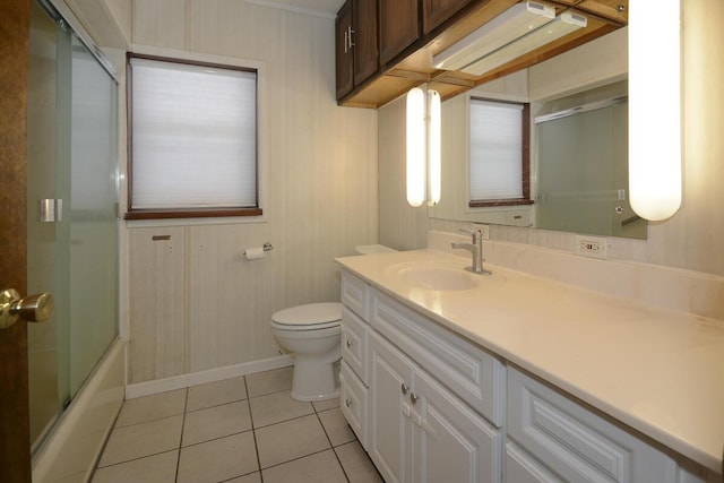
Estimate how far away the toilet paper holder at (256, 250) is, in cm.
235.5
